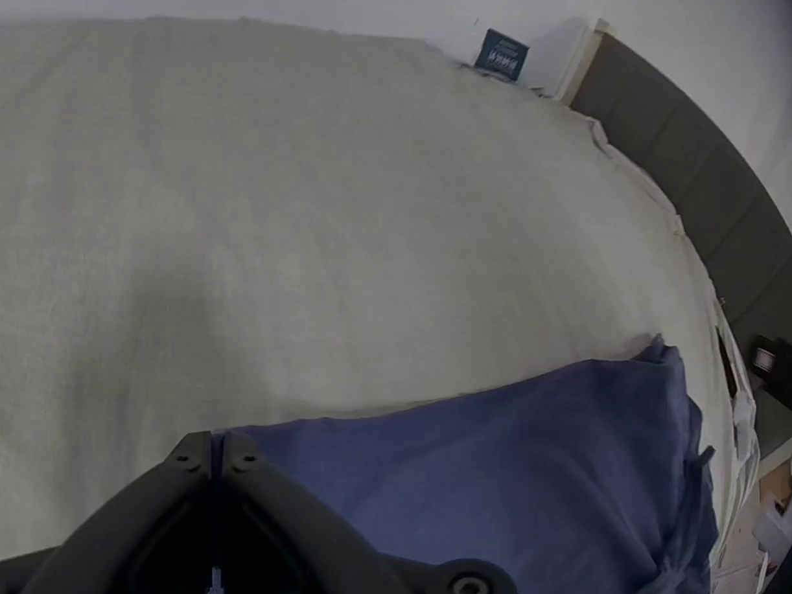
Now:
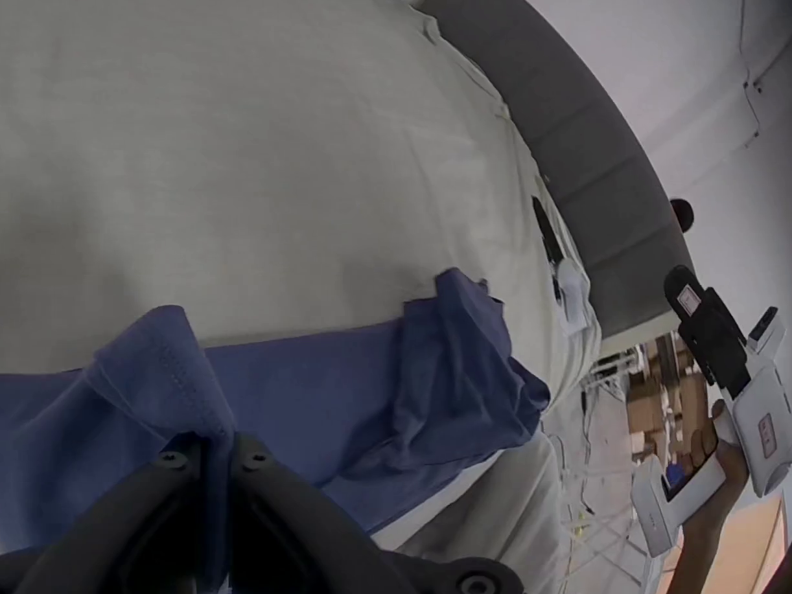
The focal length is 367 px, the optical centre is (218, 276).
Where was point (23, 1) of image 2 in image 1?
[253, 195]
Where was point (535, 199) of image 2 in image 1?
[715, 332]
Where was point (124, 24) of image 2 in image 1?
[398, 240]
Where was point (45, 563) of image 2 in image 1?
on the gripper
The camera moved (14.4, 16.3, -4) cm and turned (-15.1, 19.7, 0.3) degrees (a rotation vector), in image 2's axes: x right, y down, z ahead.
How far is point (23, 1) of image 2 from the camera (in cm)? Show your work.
Same point in image 1: (253, 195)
Lens distortion: too large to triangulate
Depth by eye ≈ 28.5 cm
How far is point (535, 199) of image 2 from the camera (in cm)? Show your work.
Same point in image 1: (715, 332)
Lens distortion: too large to triangulate
Depth by eye ≈ 57.9 cm
